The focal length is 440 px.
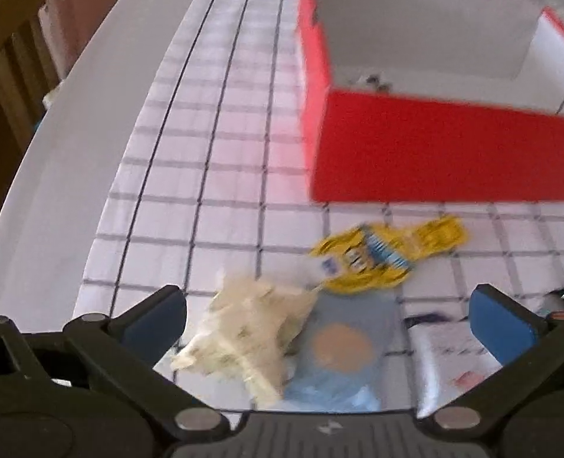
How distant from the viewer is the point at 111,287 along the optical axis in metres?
0.277

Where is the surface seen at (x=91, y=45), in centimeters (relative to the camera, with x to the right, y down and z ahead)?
(-23.3, -21.0, 45.9)

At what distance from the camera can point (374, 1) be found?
0.390 m

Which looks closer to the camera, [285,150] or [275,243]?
[275,243]

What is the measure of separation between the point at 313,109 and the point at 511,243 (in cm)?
18.6

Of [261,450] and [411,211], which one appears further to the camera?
[411,211]

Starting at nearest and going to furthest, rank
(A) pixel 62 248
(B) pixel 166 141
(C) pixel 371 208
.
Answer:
(A) pixel 62 248
(C) pixel 371 208
(B) pixel 166 141

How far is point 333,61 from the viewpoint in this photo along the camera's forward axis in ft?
1.461

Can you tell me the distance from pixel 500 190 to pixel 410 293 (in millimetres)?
121

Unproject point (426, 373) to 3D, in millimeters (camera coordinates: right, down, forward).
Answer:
(81, 85, 237)

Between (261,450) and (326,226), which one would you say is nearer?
(261,450)

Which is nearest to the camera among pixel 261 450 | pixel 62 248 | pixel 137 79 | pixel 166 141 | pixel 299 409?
pixel 261 450

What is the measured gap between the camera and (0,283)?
27.0cm

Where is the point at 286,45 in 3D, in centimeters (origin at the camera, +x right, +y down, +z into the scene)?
(0.2, -20.4, 46.5)

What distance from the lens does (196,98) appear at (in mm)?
400

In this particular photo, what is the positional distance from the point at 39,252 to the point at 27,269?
0.053 ft

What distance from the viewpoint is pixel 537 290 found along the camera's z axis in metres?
0.288

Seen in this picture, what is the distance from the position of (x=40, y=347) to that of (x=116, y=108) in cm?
34.9

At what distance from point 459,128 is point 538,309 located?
145 mm

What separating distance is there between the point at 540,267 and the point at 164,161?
0.312 metres

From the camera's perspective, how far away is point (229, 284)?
0.818 feet

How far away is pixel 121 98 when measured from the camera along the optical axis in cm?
39.7

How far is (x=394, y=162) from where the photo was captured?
0.957ft
